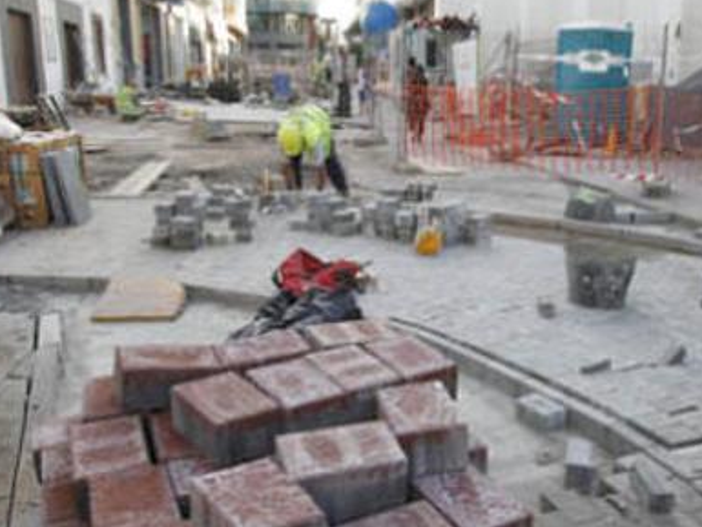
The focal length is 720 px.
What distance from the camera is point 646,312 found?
5317mm

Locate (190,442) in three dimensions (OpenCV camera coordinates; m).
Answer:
(-0.52, 0.59, 2.53)

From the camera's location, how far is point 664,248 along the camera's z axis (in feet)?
23.5

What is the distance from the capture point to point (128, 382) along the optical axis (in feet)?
8.87

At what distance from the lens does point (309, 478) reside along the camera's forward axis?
6.63 feet

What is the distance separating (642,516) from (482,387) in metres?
1.48

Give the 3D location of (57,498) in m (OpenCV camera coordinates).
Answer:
(-0.88, 0.71, 2.36)

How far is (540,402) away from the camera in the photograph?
388 cm

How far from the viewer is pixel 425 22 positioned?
23671mm

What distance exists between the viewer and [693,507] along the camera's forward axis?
2995 mm

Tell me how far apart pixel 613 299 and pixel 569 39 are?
32.3ft

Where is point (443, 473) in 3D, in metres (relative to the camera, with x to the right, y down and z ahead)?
(0.30, 0.66, 2.30)

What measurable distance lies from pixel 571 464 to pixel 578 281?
246 cm

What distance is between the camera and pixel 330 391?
2.52 metres

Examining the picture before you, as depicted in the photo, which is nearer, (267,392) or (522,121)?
(267,392)

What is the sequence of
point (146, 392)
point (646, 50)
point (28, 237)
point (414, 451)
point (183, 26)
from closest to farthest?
point (414, 451) → point (146, 392) → point (28, 237) → point (646, 50) → point (183, 26)

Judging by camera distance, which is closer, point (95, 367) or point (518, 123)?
point (95, 367)

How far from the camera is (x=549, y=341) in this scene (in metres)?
4.80

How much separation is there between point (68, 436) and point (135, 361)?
0.32 m

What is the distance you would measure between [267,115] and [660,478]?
66.9ft

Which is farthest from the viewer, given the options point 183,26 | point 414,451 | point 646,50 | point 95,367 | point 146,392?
point 183,26

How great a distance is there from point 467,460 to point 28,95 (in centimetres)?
1777

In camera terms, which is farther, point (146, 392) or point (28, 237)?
point (28, 237)
